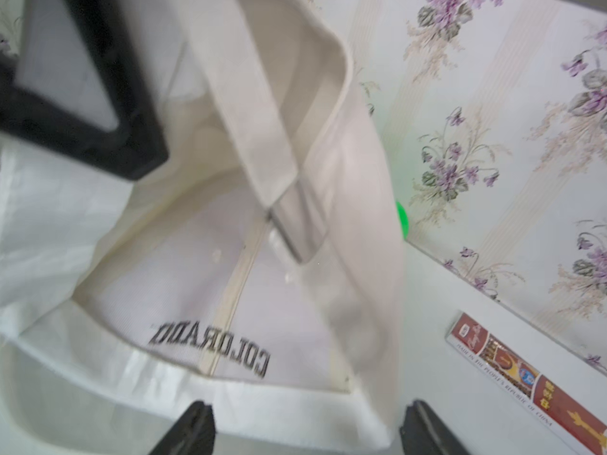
Estimate how far from the lens the point at (425, 279) is.
~19 inches.
Which is at less depth: the point at (16, 168) or the point at (69, 287)?
The point at (16, 168).
Could you tell me how far apart the point at (395, 38) and the point at (16, 168) really are?
~20 inches.
Which is more close to camera, the point at (395, 38) or the point at (169, 341)?
The point at (169, 341).
In the actual world, the point at (169, 341) is how far from the point at (475, 224)?
~19 inches.
